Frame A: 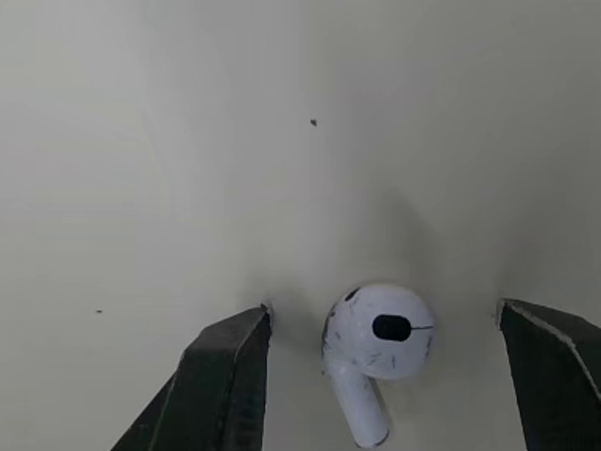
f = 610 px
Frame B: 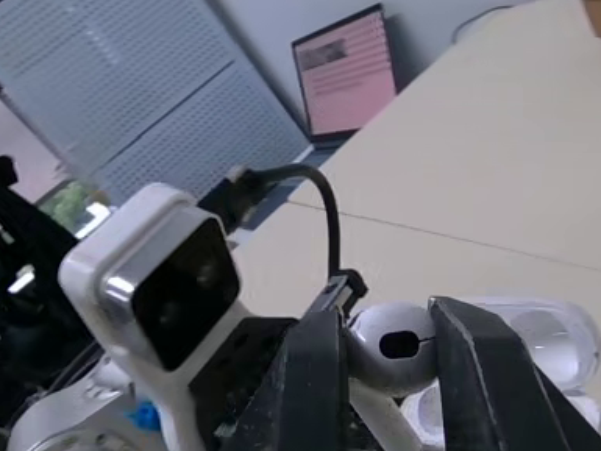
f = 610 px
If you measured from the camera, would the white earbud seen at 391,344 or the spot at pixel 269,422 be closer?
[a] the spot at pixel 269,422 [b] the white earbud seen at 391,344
a
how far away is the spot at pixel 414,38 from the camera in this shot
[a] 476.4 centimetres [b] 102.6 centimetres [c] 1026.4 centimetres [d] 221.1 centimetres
b
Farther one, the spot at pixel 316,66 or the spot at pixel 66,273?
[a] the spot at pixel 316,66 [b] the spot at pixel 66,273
a
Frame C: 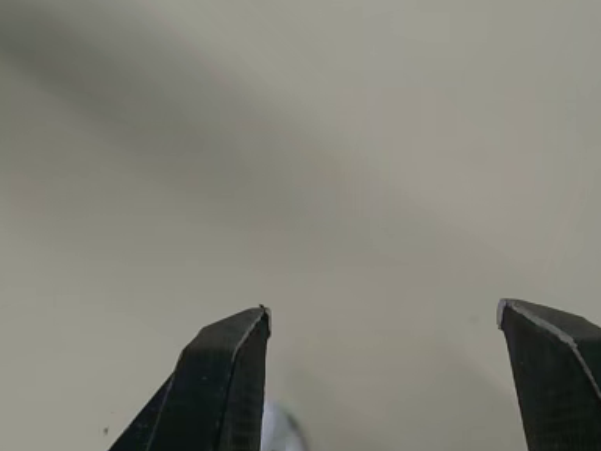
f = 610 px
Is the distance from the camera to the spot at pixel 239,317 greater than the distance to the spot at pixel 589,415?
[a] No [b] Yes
b
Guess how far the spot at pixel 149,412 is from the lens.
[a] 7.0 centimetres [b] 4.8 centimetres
a
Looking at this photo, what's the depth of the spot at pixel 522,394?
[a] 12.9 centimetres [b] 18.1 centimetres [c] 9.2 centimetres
c
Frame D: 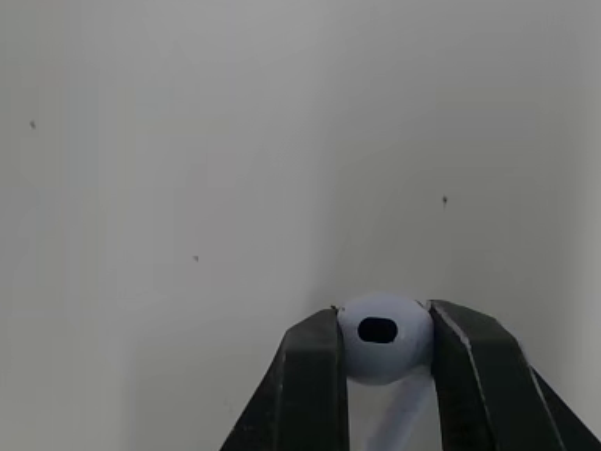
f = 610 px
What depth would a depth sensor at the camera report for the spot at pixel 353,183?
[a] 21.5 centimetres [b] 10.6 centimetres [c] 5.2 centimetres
b
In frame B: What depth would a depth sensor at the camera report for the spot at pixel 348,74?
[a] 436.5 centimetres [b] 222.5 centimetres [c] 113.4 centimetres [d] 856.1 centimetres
c
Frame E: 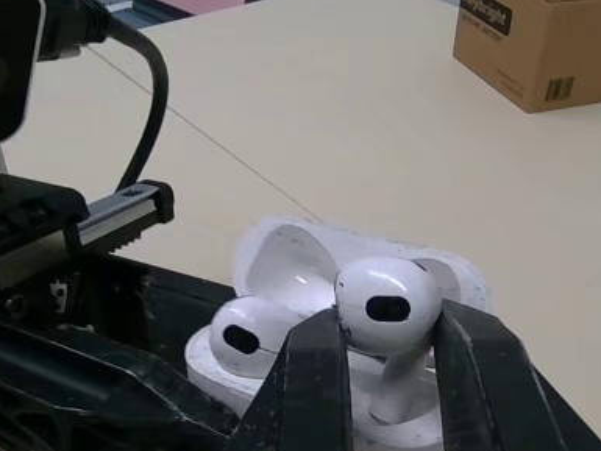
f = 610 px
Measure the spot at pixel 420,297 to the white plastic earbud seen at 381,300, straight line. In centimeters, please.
0.6 centimetres
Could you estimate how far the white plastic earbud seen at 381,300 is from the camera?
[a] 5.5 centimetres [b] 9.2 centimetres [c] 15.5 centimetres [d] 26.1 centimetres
b
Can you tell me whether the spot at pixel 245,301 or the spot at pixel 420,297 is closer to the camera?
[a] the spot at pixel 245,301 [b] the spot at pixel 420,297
b
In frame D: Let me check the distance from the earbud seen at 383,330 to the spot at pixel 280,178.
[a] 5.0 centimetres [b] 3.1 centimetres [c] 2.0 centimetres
b
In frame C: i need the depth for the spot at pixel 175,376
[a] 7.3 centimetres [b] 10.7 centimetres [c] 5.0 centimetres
a
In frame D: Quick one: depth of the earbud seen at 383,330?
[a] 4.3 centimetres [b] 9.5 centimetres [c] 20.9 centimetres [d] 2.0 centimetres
b
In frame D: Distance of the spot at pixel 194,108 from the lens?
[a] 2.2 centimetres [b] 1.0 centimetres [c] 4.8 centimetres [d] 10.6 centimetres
d
